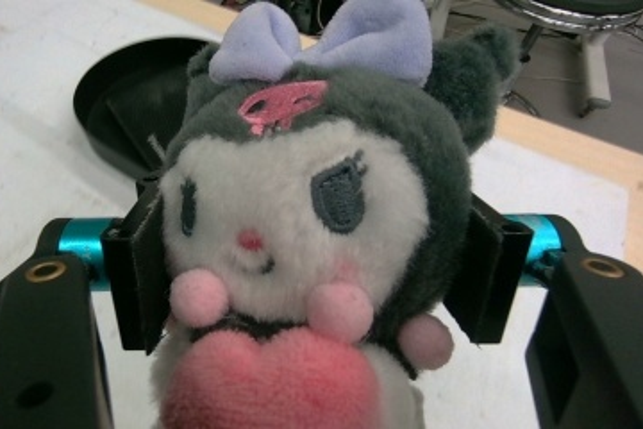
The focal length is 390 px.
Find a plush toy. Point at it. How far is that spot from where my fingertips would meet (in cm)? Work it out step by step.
Where the fingertips would meet: at (298, 236), depth ≈ 11.2 cm
Plush toy: at (313, 201), depth ≈ 7.1 cm
Forward = object depth - fingertip depth = 7.1 - 11.2 = -4.1 cm
Right of the fingertips ≈ 0.0 cm
Down from the fingertips ≈ -0.9 cm
Straight-line distance = √(forward² + right² + down²) = √((-4.1)² + 0.0² + (-0.9)²) = 4.2 cm
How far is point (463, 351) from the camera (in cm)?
24.0
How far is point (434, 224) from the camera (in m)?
0.075
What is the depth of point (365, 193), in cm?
7.1
